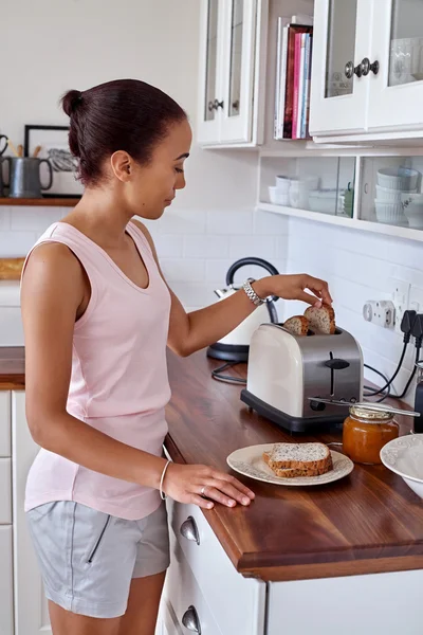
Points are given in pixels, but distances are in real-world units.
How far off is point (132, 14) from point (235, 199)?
84 cm

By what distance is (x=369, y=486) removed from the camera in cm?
161

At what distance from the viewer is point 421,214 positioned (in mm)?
1964

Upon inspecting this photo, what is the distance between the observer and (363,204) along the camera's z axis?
2248 millimetres

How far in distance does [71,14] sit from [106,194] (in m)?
1.97

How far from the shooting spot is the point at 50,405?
144 cm

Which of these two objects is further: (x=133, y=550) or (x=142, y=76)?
(x=142, y=76)

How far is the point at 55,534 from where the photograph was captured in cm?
165

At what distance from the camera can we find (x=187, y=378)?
2463mm

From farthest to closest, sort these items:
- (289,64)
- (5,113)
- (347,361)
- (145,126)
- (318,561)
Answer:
(5,113)
(289,64)
(347,361)
(145,126)
(318,561)

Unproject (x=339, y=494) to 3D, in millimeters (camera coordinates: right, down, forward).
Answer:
(235, 324, 1560)

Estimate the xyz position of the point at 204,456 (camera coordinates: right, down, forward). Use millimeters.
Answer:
(-14, 287, 1762)

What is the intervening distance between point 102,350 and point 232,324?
552 mm

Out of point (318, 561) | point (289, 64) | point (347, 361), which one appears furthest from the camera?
point (289, 64)

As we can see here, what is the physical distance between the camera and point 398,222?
2.07 meters

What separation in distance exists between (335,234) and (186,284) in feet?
2.96

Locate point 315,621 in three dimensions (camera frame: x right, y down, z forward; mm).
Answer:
(163, 476, 1336)

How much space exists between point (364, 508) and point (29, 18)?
2.51m

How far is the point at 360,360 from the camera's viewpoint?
76.9 inches

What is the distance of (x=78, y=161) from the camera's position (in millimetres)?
1648

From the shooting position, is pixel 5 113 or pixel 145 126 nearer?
pixel 145 126

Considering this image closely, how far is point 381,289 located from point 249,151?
4.09ft
